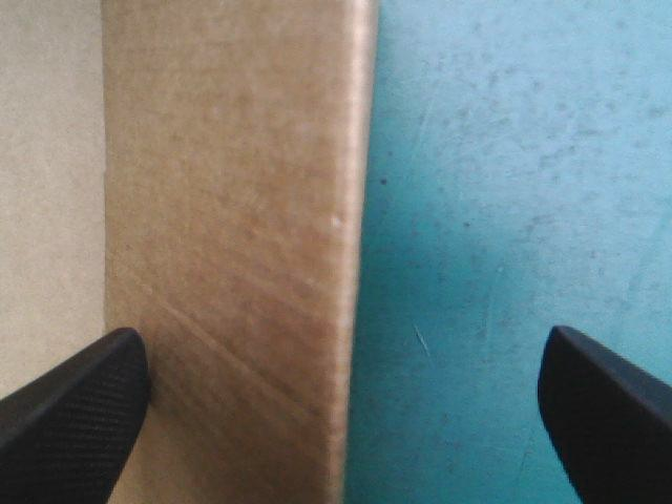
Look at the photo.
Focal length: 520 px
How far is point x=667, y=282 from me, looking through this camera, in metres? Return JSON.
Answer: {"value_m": 0.169}
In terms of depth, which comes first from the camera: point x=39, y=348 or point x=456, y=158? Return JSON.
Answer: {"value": "point x=456, y=158"}
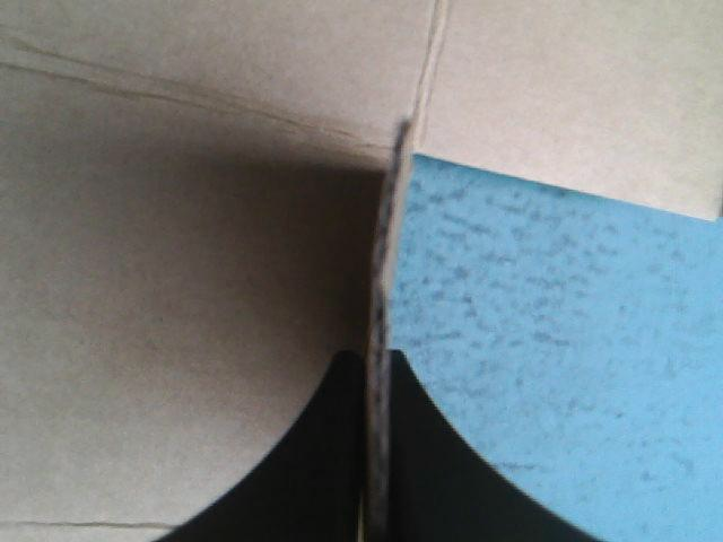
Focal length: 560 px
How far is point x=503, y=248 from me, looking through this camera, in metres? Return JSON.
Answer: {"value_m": 0.182}
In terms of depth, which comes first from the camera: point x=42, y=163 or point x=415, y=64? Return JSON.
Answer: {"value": "point x=42, y=163"}
